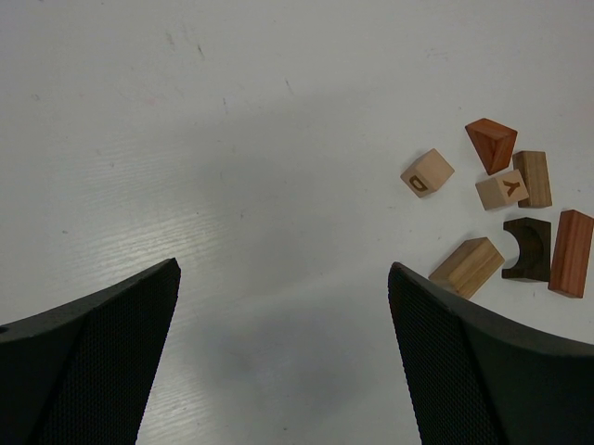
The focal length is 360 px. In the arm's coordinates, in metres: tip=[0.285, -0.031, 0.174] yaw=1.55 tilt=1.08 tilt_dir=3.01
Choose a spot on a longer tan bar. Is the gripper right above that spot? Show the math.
Longer tan bar: at (467, 266)
Going straight down, the gripper lands at: (250, 280)
Offset right in the image ≈ 0.193 m
Offset up in the image ≈ 0.015 m
Image right, in the arm's axes = (cos(yaw), sin(yaw)) = (cos(1.55), sin(1.55)) = (0.021, 1.000)
Image up, in the arm's axes = (-sin(yaw), cos(yaw)) = (-1.000, 0.021)
Move = offset right × image right + offset up × image up = 0.193 × (0.021, 1.000) + 0.015 × (-1.000, 0.021) = (-0.011, 0.193) m
Goal = tip + move = (0.285, -0.031) + (-0.011, 0.193) = (0.274, 0.162) m
Distance to move = √((-0.011)² + 0.193²) = 0.193 m
Lined up (within 0.02 m)? 0.193 ≥ 0.02, so no
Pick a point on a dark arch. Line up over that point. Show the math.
Dark arch: at (526, 248)
Going straight down, the gripper lands at: (250, 280)
Offset right in the image ≈ 0.279 m
Offset up in the image ≈ 0.037 m
Image right, in the arm's axes = (cos(yaw), sin(yaw)) = (cos(1.55), sin(1.55)) = (0.021, 1.000)
Image up, in the arm's axes = (-sin(yaw), cos(yaw)) = (-1.000, 0.021)
Move = offset right × image right + offset up × image up = 0.279 × (0.021, 1.000) + 0.037 × (-1.000, 0.021) = (-0.031, 0.280) m
Goal = tip + move = (0.285, -0.031) + (-0.031, 0.280) = (0.254, 0.249) m
Distance to move = √((-0.031)² + 0.280²) = 0.282 m
Lined up already (within 0.02 m)? 0.282 ≥ 0.02, so no
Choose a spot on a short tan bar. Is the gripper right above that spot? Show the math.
Short tan bar: at (534, 178)
Going straight down, the gripper lands at: (250, 280)
Offset right in the image ≈ 0.291 m
Offset up in the image ≈ 0.110 m
Image right, in the arm's axes = (cos(yaw), sin(yaw)) = (cos(1.55), sin(1.55)) = (0.021, 1.000)
Image up, in the arm's axes = (-sin(yaw), cos(yaw)) = (-1.000, 0.021)
Move = offset right × image right + offset up × image up = 0.291 × (0.021, 1.000) + 0.110 × (-1.000, 0.021) = (-0.104, 0.293) m
Goal = tip + move = (0.285, -0.031) + (-0.104, 0.293) = (0.181, 0.262) m
Distance to move = √((-0.104)² + 0.293²) = 0.311 m
Lined up (within 0.02 m)? 0.311 ≥ 0.02, so no
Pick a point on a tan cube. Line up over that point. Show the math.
Tan cube: at (427, 173)
Going straight down, the gripper lands at: (250, 280)
Offset right in the image ≈ 0.156 m
Offset up in the image ≈ 0.098 m
Image right, in the arm's axes = (cos(yaw), sin(yaw)) = (cos(1.55), sin(1.55)) = (0.021, 1.000)
Image up, in the arm's axes = (-sin(yaw), cos(yaw)) = (-1.000, 0.021)
Move = offset right × image right + offset up × image up = 0.156 × (0.021, 1.000) + 0.098 × (-1.000, 0.021) = (-0.095, 0.158) m
Goal = tip + move = (0.285, -0.031) + (-0.095, 0.158) = (0.190, 0.127) m
Distance to move = √((-0.095)² + 0.158²) = 0.184 m
Lined up already (within 0.02 m)? 0.184 ≥ 0.02, so no
